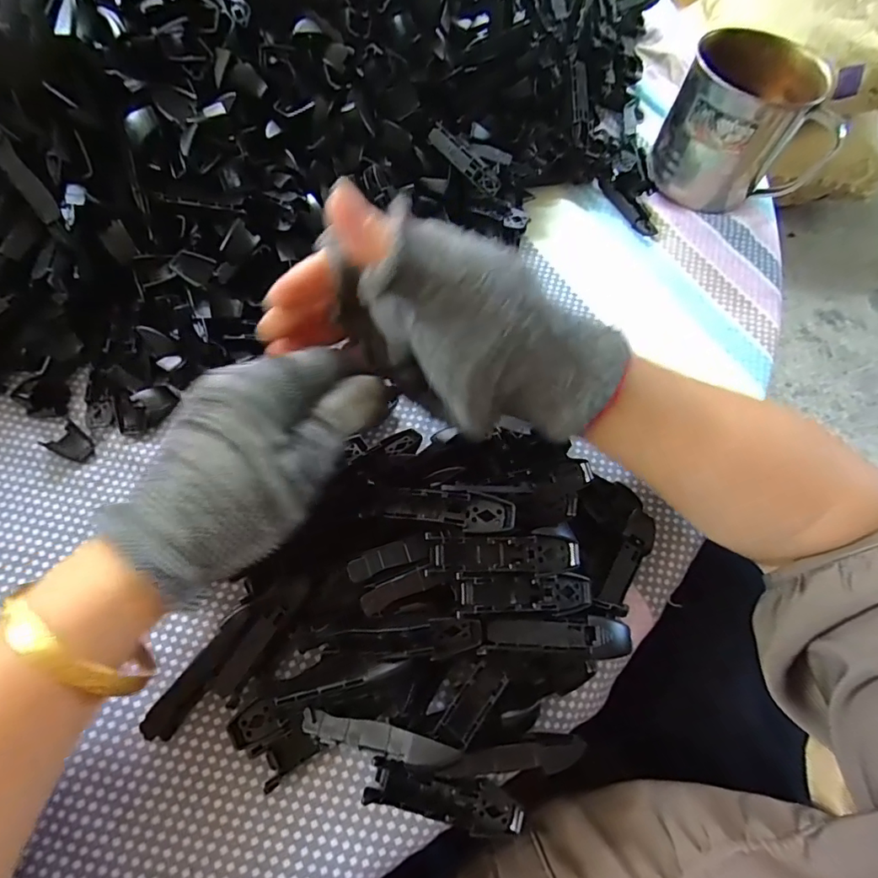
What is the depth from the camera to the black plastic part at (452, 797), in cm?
22.2
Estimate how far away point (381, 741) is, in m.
0.204
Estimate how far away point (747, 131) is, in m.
0.341
